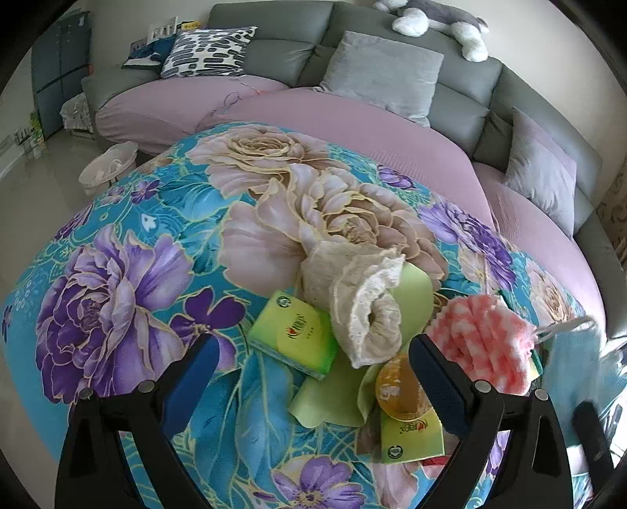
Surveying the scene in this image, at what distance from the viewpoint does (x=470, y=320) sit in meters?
0.181

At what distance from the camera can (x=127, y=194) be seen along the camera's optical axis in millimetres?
232

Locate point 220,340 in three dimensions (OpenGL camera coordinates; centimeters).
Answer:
(-7.2, -5.5, -17.1)

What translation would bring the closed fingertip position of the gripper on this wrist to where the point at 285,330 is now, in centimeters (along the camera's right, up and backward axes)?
(-1.9, -0.8, -3.6)

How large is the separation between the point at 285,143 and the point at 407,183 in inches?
8.43

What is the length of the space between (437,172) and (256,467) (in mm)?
556

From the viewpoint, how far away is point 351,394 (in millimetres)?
166

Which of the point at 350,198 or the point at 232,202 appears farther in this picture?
the point at 350,198

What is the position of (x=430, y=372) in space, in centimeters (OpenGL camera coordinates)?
(4.9, -4.3, -8.6)

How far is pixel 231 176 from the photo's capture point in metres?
0.273

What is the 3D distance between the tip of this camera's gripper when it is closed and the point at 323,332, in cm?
4.2

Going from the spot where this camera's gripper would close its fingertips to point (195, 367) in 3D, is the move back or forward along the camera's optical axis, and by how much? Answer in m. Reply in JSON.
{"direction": "back", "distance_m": 0.048}

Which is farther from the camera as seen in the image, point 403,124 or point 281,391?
point 403,124

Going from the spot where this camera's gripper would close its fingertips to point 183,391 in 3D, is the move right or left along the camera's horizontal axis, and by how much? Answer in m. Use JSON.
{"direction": "left", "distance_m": 0.047}

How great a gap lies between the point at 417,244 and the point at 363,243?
80 mm

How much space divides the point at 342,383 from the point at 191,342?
0.122m

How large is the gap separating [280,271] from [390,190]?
0.724 feet

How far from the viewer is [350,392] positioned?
0.548ft

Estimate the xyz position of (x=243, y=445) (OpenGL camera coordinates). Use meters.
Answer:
(-0.048, -0.123, -0.131)

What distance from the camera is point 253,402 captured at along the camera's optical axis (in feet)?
0.496

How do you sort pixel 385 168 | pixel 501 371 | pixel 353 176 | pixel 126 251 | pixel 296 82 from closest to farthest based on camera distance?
pixel 501 371 → pixel 126 251 → pixel 353 176 → pixel 385 168 → pixel 296 82

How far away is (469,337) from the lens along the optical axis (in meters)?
0.171

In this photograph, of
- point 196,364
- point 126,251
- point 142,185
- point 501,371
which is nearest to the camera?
point 196,364

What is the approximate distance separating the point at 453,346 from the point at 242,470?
0.210m

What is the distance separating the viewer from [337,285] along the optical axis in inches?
6.39

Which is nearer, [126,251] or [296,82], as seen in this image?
[126,251]

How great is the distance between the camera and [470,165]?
58.4 cm
